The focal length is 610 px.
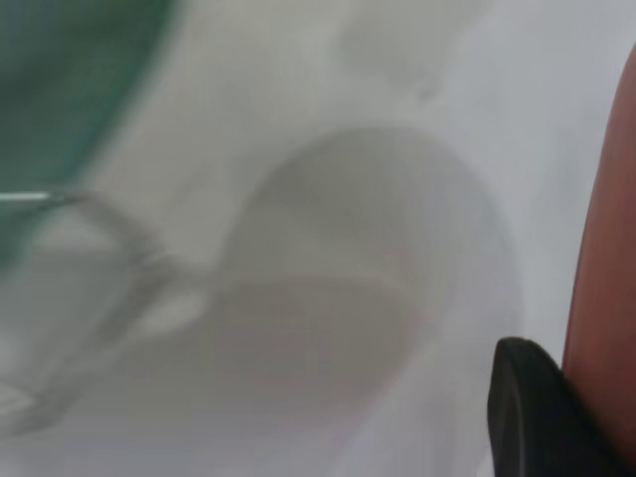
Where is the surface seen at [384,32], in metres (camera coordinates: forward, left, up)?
(0.314, -0.030, 0.110)

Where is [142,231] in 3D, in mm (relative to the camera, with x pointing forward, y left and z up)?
(262, 78, 6)

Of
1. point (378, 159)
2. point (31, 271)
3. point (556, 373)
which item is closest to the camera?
point (556, 373)

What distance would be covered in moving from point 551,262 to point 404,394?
0.116m

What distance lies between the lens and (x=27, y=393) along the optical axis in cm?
24.4

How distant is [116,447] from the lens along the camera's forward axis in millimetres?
256

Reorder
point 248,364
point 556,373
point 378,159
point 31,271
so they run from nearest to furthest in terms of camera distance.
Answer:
point 556,373 < point 31,271 < point 248,364 < point 378,159

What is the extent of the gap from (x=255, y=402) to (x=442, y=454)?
0.341ft

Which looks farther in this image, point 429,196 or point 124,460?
point 429,196

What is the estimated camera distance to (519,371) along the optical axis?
0.111 meters

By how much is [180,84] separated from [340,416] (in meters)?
0.171

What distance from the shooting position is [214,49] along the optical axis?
0.911ft

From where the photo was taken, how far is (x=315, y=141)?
0.295 metres

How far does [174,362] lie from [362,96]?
6.17 inches

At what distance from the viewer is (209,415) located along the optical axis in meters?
0.270

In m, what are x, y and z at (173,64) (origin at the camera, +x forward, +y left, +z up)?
(0.270, 0.067, 0.080)

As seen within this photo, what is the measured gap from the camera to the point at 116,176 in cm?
25.9

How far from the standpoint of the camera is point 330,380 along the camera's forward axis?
0.958ft

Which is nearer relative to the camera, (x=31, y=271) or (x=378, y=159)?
(x=31, y=271)

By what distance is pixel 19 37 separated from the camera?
247 millimetres

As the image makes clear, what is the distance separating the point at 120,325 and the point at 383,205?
13.7cm

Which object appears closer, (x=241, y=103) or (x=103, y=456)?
(x=103, y=456)

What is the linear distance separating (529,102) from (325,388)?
0.647 ft
